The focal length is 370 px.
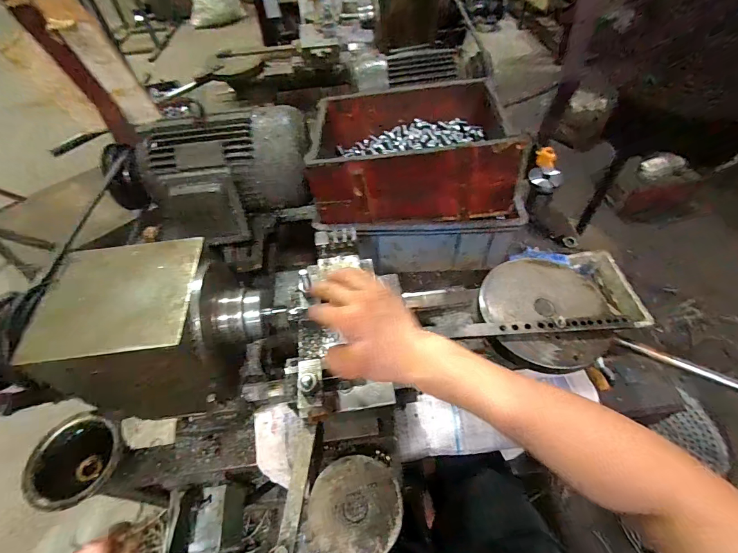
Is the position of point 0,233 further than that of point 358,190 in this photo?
Yes

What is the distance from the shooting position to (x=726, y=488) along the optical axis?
0.247 meters

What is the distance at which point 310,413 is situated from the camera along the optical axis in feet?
1.344

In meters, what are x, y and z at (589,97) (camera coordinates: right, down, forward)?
(1.306, -1.059, 2.158)

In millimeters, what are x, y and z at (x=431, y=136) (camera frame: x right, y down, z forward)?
(122, -272, 710)

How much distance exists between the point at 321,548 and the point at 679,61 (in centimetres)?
232.9

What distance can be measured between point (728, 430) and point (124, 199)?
1831mm

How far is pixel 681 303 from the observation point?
1.563m

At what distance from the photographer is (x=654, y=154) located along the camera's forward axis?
1823 millimetres

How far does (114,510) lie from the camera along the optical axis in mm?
1297

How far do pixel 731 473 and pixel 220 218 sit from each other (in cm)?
170.1

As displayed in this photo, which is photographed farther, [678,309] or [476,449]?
[678,309]

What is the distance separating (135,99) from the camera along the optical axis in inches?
30.84

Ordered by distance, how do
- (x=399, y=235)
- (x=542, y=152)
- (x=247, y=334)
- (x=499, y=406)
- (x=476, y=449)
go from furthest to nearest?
(x=542, y=152) > (x=399, y=235) > (x=476, y=449) > (x=247, y=334) > (x=499, y=406)

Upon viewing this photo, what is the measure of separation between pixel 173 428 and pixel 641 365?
79.2 cm

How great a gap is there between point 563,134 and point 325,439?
2.618 m

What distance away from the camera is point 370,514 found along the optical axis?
1.260 ft

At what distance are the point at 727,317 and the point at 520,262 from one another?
1370 millimetres

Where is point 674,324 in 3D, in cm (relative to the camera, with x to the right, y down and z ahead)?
(133.5, 21.0, 159.7)

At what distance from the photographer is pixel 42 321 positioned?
0.416 metres

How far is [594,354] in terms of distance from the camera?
0.515 meters

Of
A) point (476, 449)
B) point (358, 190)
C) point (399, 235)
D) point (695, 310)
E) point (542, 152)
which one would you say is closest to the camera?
point (476, 449)

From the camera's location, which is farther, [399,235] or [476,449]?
[399,235]
